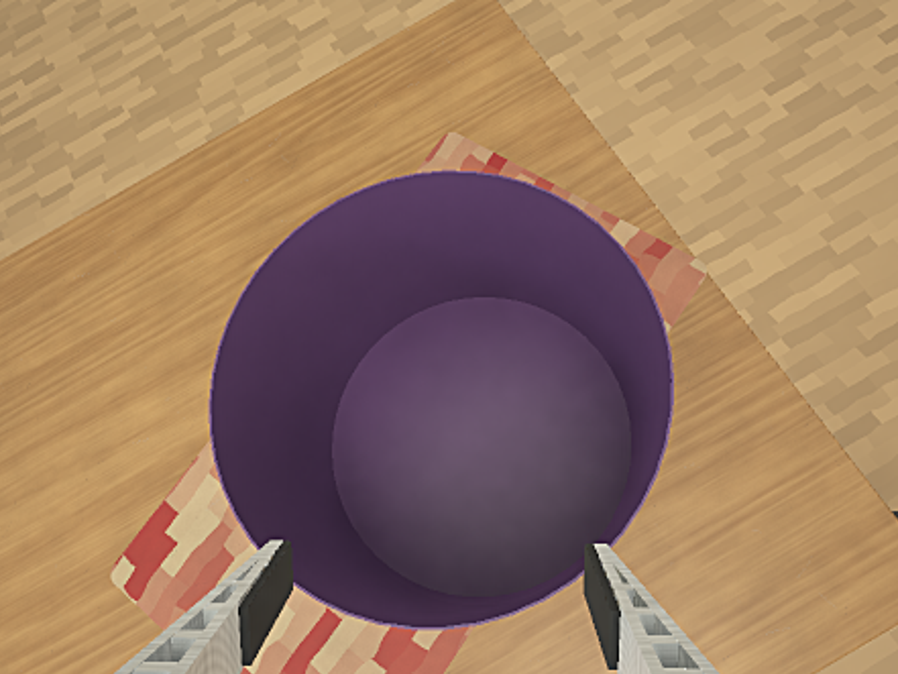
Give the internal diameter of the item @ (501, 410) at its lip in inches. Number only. 9.5
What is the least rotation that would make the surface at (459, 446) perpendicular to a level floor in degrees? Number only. 90
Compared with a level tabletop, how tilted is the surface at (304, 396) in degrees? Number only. 89
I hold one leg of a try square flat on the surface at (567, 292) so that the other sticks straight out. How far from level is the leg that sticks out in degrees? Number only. 1
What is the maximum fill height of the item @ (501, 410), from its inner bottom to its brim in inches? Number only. 7.2
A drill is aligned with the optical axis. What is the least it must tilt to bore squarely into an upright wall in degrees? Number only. 69
